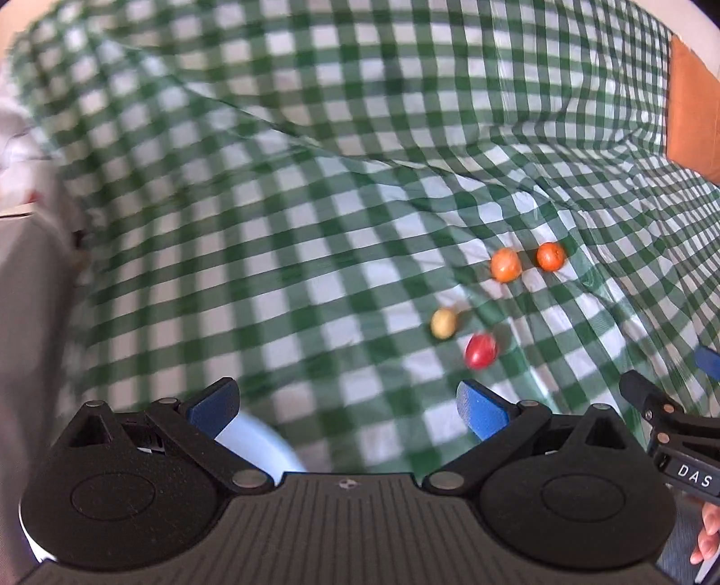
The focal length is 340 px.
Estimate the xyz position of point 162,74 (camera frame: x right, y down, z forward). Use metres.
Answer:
(-0.251, -0.299, 0.317)

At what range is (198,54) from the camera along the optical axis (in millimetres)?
322

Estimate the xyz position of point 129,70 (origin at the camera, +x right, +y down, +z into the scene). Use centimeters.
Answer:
(-30.2, -31.3, 30.0)

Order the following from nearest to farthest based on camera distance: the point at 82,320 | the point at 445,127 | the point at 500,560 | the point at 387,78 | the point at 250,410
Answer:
the point at 500,560
the point at 250,410
the point at 82,320
the point at 387,78
the point at 445,127

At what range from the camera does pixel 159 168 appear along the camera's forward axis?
0.39 m

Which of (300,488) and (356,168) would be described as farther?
(356,168)

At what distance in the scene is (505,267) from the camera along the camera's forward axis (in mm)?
344

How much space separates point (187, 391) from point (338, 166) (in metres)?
0.32

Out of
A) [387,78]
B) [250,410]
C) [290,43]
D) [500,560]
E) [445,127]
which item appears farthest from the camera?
[445,127]

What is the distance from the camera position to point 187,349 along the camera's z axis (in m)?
0.32

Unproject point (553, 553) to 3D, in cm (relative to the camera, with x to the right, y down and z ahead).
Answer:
(3.4, 4.2, 3.6)

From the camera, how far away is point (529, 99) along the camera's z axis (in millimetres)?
457

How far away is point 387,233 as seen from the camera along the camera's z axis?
39.9 centimetres

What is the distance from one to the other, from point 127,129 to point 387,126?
38.2 cm

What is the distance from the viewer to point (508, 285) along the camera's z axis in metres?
0.35

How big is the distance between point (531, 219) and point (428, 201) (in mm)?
152

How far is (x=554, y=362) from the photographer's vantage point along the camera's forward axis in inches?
11.72

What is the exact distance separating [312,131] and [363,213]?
131mm

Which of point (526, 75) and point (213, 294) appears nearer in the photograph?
point (213, 294)

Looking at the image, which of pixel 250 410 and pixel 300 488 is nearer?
pixel 300 488

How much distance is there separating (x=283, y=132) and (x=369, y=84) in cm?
15.2

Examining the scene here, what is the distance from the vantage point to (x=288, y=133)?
38.1 centimetres

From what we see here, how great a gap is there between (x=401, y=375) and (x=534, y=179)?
38.0 centimetres
